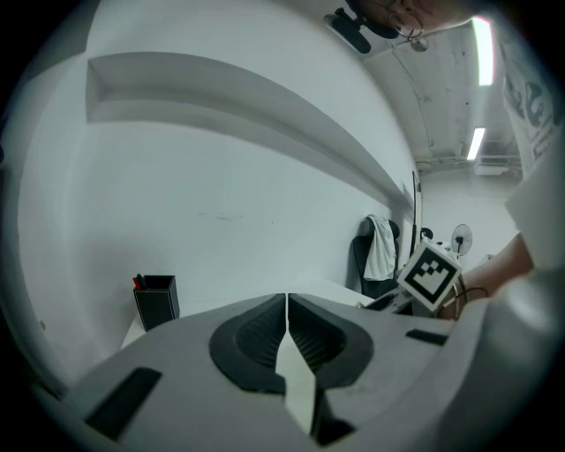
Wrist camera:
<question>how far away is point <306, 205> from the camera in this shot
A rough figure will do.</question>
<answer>I'd estimate 61 cm.</answer>
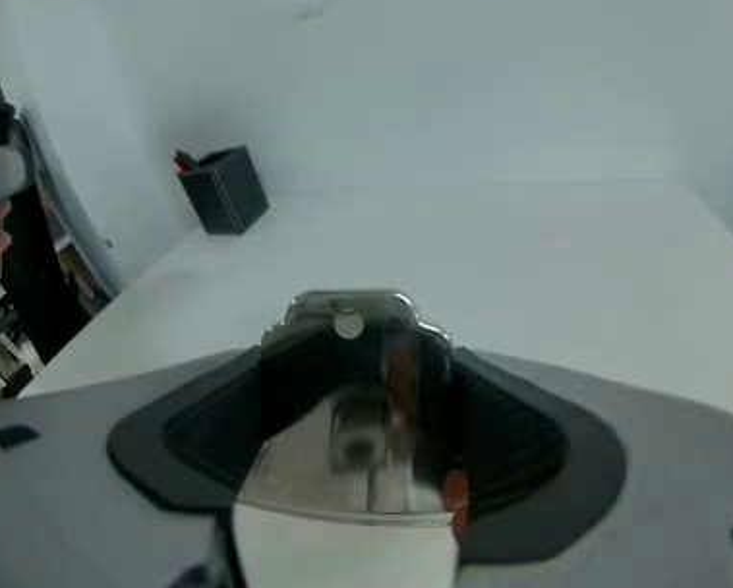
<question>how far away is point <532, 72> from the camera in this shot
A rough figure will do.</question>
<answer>I'd estimate 27 cm.</answer>
